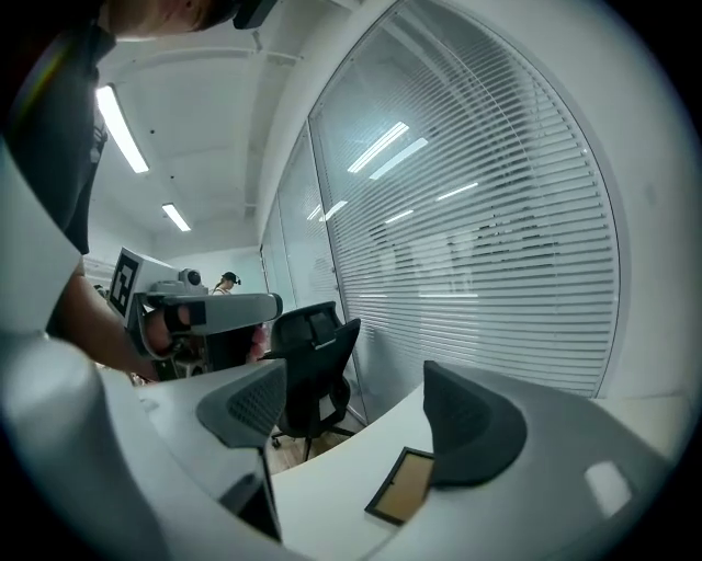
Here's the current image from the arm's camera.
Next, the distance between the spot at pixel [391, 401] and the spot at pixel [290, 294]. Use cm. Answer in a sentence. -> A string stretched from the spot at pixel [391, 401] to the spot at pixel [290, 294] would measure 176.4cm.
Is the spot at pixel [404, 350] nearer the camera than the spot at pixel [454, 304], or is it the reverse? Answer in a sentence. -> In the comparison between the spot at pixel [404, 350] and the spot at pixel [454, 304], the closer to the camera is the spot at pixel [454, 304].
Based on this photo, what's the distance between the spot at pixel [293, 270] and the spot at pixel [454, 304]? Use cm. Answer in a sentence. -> Measured point to point, the spot at pixel [293, 270] and the spot at pixel [454, 304] are 167.1cm apart.
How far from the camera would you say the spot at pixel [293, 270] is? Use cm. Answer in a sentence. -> The estimated depth of the spot at pixel [293, 270] from the camera is 181.9cm.
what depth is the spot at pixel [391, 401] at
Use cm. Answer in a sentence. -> The camera's distance to the spot at pixel [391, 401] comes out to 80.9cm.
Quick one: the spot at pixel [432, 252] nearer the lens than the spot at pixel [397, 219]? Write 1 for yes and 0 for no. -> 1
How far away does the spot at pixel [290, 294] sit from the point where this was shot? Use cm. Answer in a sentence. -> The image puts the spot at pixel [290, 294] at a depth of 214.2cm.
